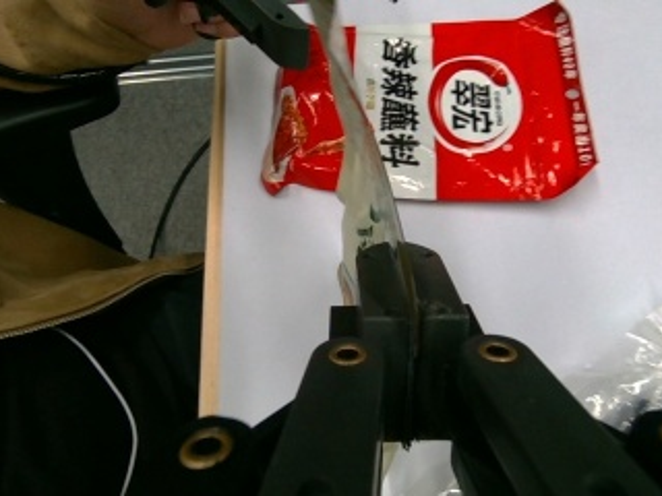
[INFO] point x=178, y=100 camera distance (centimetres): 120
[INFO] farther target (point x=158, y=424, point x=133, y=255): point x=133, y=255
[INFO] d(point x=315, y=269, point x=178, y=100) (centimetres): 108
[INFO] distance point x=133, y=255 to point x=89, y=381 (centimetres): 79
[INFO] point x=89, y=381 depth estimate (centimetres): 31
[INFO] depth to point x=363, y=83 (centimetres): 31
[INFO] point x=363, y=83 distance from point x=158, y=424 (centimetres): 27
